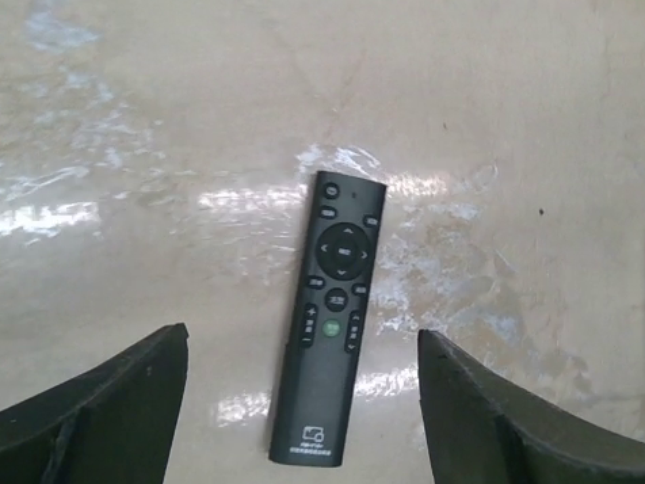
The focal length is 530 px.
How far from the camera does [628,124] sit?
1.092 feet

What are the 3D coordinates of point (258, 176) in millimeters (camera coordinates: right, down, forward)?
(-33, -34, 276)

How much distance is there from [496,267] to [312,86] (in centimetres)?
14.8

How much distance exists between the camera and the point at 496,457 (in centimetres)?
8.4

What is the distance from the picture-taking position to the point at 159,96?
0.866 feet

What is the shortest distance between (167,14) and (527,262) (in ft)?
0.795

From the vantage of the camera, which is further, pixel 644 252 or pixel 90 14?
pixel 644 252

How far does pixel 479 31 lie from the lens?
0.307 metres

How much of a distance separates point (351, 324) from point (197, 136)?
0.124 metres

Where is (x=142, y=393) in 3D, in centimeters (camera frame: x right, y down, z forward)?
(-3.9, 3.3, 11.3)

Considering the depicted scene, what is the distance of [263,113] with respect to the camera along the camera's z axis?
0.908ft

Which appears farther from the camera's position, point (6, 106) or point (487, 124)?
point (487, 124)

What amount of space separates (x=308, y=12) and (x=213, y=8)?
0.050m

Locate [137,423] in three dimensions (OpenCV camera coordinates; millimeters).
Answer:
(-39, 38, 109)

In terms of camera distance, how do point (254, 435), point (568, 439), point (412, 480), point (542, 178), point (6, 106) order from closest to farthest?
point (568, 439) → point (6, 106) → point (254, 435) → point (412, 480) → point (542, 178)

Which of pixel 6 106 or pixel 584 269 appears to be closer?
pixel 6 106

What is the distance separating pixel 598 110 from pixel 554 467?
1.048ft

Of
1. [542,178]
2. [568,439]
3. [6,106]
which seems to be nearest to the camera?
[568,439]

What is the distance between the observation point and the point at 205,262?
269mm

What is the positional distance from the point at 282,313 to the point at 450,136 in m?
0.138

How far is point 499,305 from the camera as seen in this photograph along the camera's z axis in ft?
1.018

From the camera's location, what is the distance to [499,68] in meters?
0.310

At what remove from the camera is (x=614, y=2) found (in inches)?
13.00
